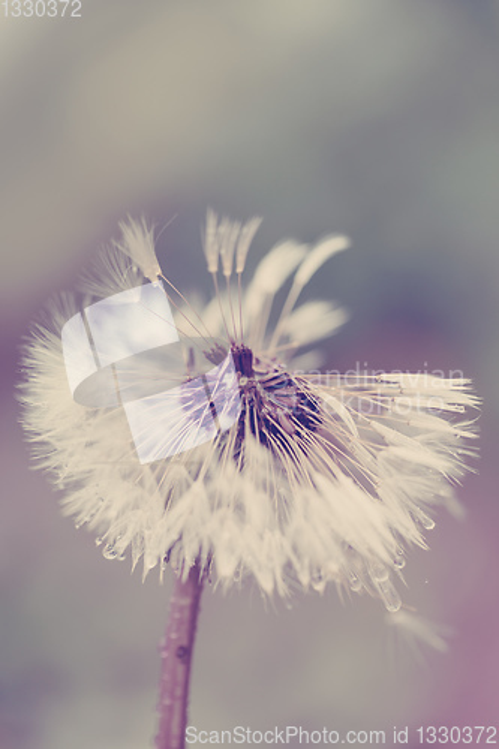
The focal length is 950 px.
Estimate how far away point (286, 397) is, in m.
0.093
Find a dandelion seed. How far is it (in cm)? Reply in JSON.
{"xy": [250, 423], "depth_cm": 9.2}
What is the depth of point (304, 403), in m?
0.094
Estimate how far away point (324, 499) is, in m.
0.090
